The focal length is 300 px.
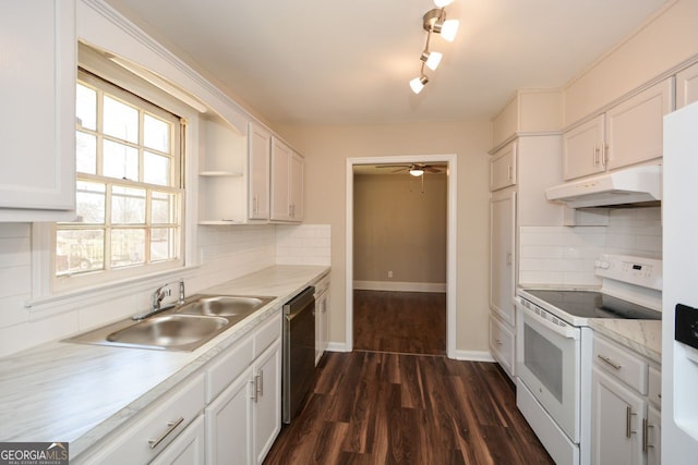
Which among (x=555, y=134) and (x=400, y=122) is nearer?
(x=555, y=134)

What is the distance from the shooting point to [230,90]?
254 cm

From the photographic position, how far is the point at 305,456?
5.88 feet

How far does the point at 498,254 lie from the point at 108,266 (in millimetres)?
2937

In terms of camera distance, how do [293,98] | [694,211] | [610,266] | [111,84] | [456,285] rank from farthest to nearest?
[456,285] → [293,98] → [610,266] → [111,84] → [694,211]

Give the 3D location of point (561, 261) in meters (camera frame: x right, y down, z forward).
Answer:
(1.70, 0.24, 2.40)

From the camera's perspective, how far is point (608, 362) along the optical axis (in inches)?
56.5

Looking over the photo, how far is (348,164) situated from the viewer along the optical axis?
11.0ft

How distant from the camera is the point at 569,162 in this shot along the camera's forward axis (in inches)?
89.2

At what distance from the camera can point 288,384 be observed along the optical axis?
1.96 meters

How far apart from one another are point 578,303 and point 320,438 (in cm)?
187

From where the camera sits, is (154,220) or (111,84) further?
(154,220)

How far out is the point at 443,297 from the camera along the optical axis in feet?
19.1

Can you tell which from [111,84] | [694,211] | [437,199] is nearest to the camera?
[694,211]

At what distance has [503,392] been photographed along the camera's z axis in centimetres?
252

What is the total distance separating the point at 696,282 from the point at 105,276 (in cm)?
225

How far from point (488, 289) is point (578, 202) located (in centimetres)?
131

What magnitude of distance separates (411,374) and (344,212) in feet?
5.82

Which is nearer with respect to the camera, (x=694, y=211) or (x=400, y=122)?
(x=694, y=211)

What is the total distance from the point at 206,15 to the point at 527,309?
2677mm

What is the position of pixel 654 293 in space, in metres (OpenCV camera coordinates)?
(1.82, 0.36, 1.78)

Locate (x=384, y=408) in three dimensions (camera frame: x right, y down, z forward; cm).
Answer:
(27, 134, 227)

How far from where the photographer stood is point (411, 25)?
168 centimetres
